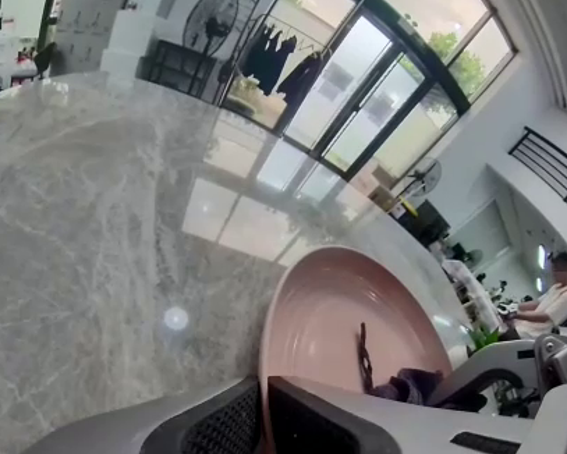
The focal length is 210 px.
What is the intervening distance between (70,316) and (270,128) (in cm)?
370.9

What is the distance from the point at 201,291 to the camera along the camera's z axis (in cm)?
12.4

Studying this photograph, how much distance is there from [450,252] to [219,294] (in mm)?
6219

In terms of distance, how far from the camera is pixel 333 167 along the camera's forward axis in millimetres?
3989

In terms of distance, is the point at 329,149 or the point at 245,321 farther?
the point at 329,149

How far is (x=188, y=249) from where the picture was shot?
5.61 inches

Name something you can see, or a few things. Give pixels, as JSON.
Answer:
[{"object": "plate", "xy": [343, 309]}]

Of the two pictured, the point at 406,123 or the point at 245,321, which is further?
the point at 406,123

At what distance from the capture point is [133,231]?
0.125 meters

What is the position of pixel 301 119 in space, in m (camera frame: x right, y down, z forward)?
(0.308, -1.751, 3.397)

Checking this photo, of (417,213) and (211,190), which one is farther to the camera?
(417,213)

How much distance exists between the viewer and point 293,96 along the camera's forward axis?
296.4cm

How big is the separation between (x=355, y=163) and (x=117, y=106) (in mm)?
4162

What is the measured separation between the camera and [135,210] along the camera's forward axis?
0.138 metres

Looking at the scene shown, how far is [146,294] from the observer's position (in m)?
0.101

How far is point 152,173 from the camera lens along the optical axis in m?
0.178

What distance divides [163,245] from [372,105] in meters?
4.077

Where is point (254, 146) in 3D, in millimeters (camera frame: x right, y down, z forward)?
(-50, -145, 381)
